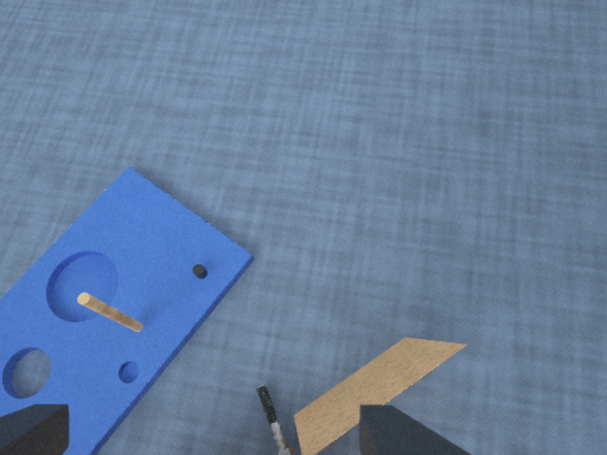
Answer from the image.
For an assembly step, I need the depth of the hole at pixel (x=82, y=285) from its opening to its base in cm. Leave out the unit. 0.7
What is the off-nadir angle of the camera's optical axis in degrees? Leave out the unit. 23
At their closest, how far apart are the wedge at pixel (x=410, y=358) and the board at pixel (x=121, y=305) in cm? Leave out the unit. 7.1
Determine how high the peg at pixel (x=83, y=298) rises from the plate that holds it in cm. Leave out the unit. 6.2
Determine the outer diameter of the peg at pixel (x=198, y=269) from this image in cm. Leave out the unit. 0.7
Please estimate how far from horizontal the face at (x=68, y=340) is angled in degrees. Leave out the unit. 0
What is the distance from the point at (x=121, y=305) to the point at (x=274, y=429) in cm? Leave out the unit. 11.0
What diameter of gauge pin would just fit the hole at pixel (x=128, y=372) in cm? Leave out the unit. 1.1
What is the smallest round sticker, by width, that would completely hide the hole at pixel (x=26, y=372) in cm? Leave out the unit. 2.7
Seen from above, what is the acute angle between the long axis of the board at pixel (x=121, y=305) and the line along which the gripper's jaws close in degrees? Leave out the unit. 53
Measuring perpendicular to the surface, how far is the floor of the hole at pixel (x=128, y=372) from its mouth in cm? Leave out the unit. 0.5
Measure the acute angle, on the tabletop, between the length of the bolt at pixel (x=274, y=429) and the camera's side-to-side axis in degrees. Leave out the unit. 67
